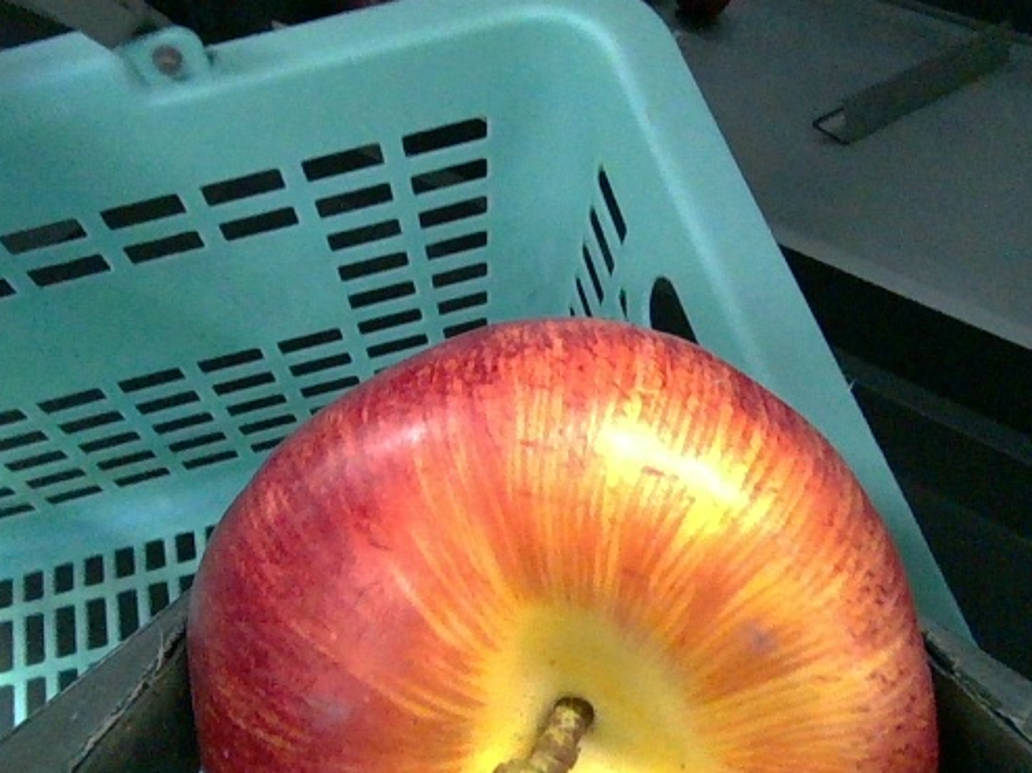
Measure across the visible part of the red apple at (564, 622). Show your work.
True span ≈ 6.7 cm
Edges: (193, 622), (916, 622)
Span in pixels = 916 - 193 = 723 px
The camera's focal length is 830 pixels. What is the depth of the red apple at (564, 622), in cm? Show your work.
Depth = focal length · true span / span in pixels = 830 · 6.7 / 723 = 7.7 cm
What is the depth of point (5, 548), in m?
0.34
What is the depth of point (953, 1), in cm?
109.7
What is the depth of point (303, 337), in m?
0.29
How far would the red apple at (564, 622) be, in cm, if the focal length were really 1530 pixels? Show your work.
Depth = focal length · true span / span in pixels = 1530 · 6.7 / 723 = 14.2 cm
